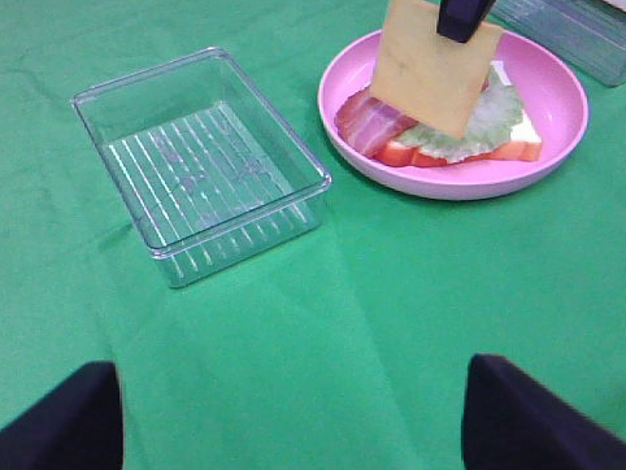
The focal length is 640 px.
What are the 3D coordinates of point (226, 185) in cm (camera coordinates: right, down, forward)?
(-6.8, -3.9, 50.1)

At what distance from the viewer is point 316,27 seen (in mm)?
647

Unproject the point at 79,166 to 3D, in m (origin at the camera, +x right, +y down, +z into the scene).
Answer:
(-0.191, -0.056, 0.520)

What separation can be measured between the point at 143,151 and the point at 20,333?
0.182m

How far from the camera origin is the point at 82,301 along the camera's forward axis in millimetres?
431

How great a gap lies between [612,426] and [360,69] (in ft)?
1.139

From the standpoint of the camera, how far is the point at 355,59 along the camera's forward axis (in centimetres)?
56.7

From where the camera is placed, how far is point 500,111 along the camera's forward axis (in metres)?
0.512

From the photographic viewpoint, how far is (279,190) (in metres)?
0.495

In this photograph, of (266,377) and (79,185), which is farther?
(79,185)

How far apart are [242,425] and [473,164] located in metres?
0.268

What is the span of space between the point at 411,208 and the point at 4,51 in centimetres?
43.9

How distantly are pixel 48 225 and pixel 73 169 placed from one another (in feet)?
0.201

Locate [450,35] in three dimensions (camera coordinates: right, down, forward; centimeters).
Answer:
(8.7, -12.7, 41.3)

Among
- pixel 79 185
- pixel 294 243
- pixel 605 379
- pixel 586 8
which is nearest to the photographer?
pixel 605 379

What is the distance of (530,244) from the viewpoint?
0.458m

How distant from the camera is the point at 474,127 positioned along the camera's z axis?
0.501 m

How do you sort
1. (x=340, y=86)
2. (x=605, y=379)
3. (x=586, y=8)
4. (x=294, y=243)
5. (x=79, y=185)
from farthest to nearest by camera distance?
(x=586, y=8)
(x=340, y=86)
(x=79, y=185)
(x=294, y=243)
(x=605, y=379)

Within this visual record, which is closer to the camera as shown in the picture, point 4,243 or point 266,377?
point 266,377

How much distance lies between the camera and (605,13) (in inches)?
25.26

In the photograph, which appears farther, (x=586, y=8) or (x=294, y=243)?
(x=586, y=8)

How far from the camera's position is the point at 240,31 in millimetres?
646

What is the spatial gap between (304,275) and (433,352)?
0.100 meters
